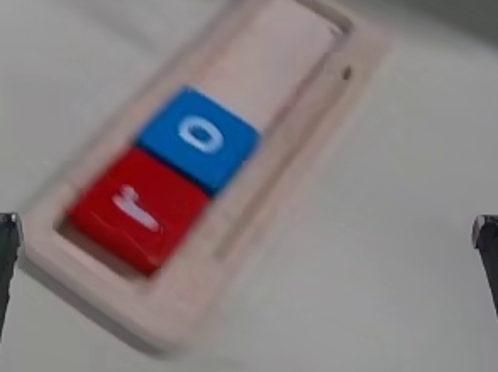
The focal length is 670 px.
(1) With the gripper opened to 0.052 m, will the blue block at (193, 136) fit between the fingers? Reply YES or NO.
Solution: YES
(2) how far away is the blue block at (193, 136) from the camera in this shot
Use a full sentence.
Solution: Relative to the camera, the blue block at (193, 136) sits at a depth of 209 mm.
